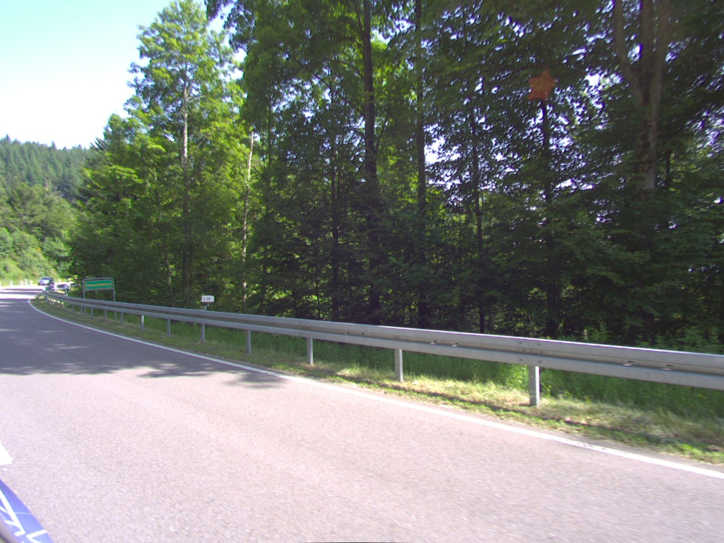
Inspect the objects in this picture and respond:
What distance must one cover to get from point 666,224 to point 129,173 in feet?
85.4

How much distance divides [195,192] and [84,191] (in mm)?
18637

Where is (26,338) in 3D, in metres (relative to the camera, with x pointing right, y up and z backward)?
(-9.03, -1.74, -12.04)

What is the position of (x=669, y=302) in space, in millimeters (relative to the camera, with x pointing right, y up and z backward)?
(5817, -566, -8595)

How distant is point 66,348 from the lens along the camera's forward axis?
1006 cm

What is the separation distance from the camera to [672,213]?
334 inches

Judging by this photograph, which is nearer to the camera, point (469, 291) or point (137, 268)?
point (469, 291)

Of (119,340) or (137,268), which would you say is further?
(137,268)

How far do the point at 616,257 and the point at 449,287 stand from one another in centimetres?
332

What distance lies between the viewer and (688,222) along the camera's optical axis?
9.28 meters

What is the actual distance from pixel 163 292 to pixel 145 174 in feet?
23.1

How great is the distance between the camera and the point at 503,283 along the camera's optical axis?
1039 centimetres

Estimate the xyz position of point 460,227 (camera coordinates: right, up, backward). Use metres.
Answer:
(2.48, 1.06, -11.38)

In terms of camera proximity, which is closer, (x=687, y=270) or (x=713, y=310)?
(x=687, y=270)

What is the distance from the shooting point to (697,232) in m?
7.81

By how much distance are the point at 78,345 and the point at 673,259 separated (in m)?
13.2

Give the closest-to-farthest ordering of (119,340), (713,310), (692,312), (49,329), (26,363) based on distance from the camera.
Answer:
1. (26,363)
2. (692,312)
3. (713,310)
4. (119,340)
5. (49,329)

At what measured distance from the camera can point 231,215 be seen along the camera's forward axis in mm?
29410

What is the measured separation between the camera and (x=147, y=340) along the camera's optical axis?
37.5ft

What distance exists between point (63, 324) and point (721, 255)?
19.9 m

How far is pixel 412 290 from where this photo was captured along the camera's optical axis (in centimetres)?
1050

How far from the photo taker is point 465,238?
10796 millimetres

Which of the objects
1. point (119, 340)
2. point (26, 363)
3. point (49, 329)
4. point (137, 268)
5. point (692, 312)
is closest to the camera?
point (26, 363)
